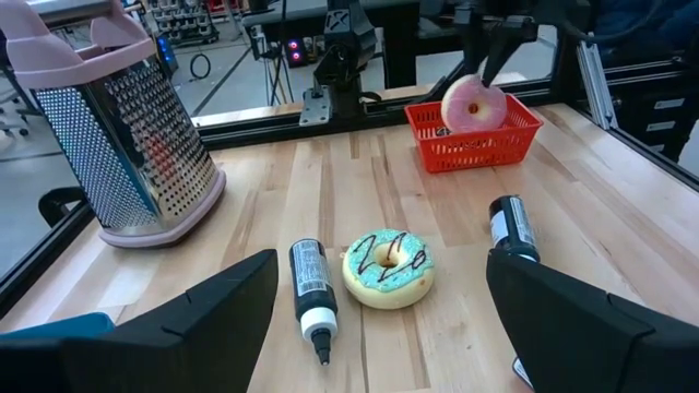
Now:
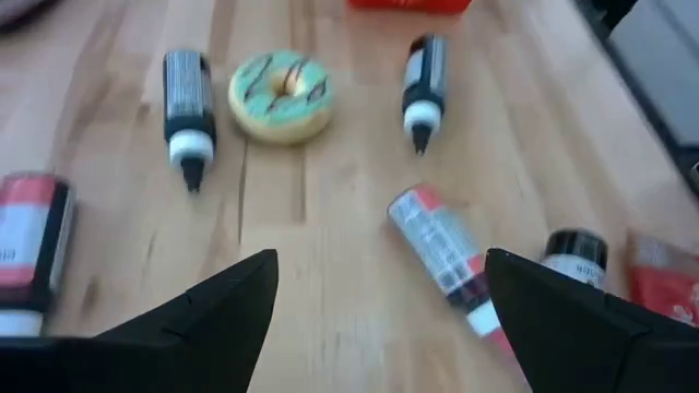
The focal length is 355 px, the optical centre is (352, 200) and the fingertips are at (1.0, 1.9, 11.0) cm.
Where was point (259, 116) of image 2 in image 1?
[372, 286]
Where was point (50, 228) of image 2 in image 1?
out of view
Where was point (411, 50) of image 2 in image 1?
[491, 210]
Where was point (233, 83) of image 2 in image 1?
[346, 261]
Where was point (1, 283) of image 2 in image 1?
out of view
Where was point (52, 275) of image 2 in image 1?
out of view
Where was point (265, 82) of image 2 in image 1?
[373, 257]
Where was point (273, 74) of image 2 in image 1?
[378, 250]
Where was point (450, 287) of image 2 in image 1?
out of view
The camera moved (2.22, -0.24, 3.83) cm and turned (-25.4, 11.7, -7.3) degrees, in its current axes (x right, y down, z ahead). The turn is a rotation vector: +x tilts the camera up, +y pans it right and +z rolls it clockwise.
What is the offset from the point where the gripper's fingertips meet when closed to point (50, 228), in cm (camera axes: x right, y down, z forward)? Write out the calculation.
Same point in image 1: out of view, so can't triangulate
Depth: about 20.0 cm
Right of the camera: about -17.3 cm
Down from the camera: about 1.6 cm
From the fingertips = (right, down, depth) - fingertips = (-17.3, 1.6, 20.0) - (1.0, 1.9, 11.0) = (-18.3, -0.3, 9.0) cm
Is that point where the fingertips would close? no
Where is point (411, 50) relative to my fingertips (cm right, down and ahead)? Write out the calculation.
Same point in image 1: (491, 210)
Lens distortion: small
Corrected for the turn = (491, 210) rotated by (25.4, -11.7, 7.3) degrees = (427, 62)
Parallax in x = 427 - 411 = 16 px
Pixels from centre = 427 - 352 = 75 px
Depth = (focal length * move right - pixels from centre * move ahead) / parallax = (355 * 2.22 - 75 * 3.83) / 16 = (788.1 - 287.25) / 16 = 500.85 / 16 = 31.3 cm
Right of the camera = (x - centre x) * depth / focal length = (411 - 352) * 31.3 / 355 = 5.2 cm
Down from the camera = (y - centre y) * depth / focal length = (50 - 200) * 31.3 / 355 = -13.2 cm
From the fingertips = (right, down, depth) - fingertips = (5.2, -13.2, 31.3) - (1.0, 1.9, 11.0) = (4.2, -15.1, 20.3) cm
Is that point where the fingertips would close? no
